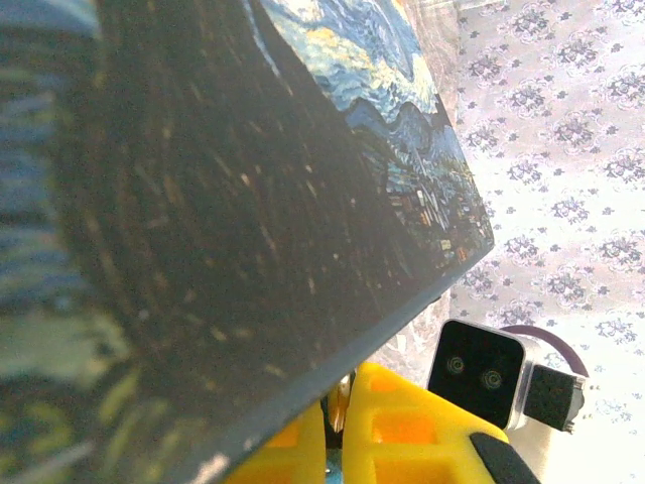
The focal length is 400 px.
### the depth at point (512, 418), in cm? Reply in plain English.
The z-distance from the camera to point (512, 418) is 15.1 cm.

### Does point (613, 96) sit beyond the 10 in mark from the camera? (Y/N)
Y

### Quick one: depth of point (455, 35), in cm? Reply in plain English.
From the viewpoint of this photo, point (455, 35) is 57.0 cm away.

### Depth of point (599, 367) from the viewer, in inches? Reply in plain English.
The camera is separated from point (599, 367) by 21.5 in.

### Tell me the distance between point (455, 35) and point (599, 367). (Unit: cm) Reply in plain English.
distance from point (455, 35) to point (599, 367) is roughly 51.3 cm

